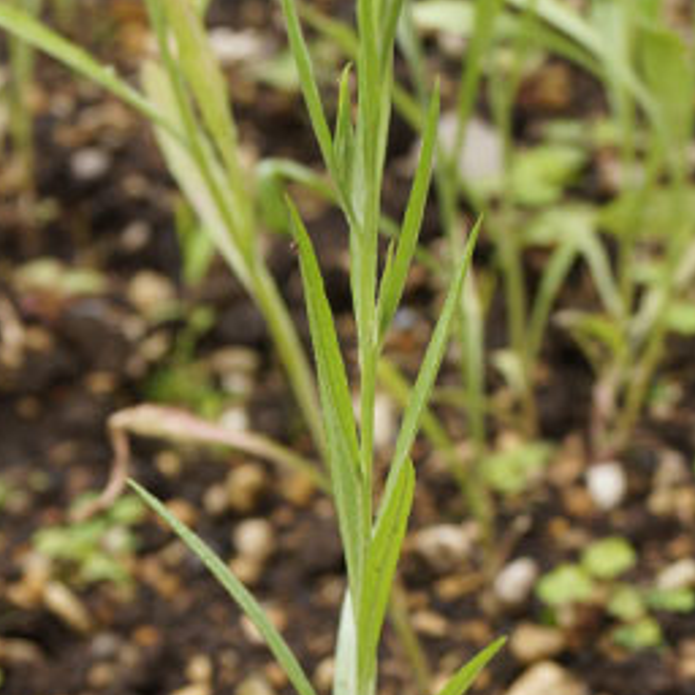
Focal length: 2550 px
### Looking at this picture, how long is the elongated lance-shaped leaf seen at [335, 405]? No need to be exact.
0.06 m

